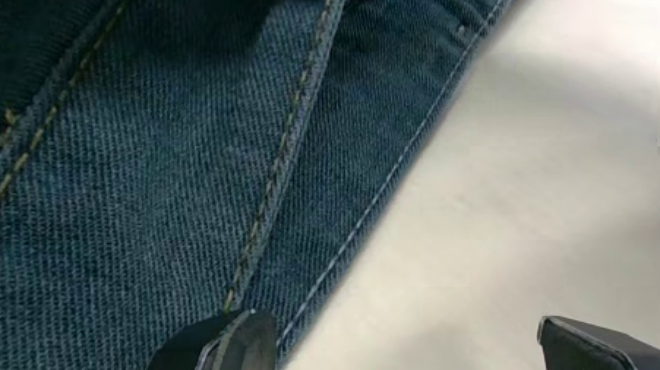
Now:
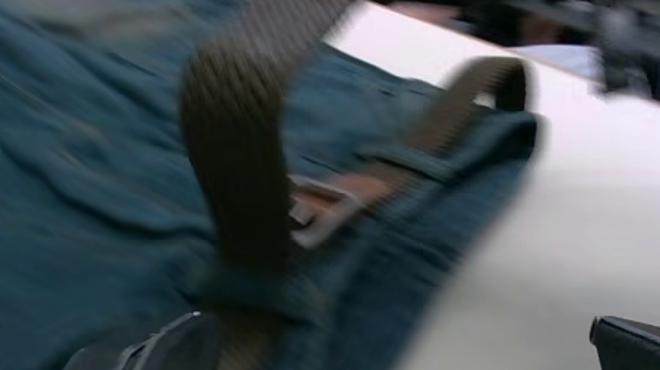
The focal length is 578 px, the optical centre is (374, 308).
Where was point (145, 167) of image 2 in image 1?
out of view
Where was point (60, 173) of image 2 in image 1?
out of view
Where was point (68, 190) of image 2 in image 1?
out of view
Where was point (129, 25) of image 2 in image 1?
out of view
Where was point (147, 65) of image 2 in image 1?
out of view
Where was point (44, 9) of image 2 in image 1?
out of view
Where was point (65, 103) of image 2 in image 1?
out of view
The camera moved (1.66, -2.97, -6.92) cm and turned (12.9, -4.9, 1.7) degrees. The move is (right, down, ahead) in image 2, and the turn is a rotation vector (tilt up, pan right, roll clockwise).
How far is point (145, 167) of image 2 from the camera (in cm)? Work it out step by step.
Same point in image 1: out of view, so can't triangulate
Depth ≈ 25.6 cm
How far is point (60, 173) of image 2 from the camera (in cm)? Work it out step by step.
Same point in image 1: out of view, so can't triangulate
Depth ≈ 24.4 cm
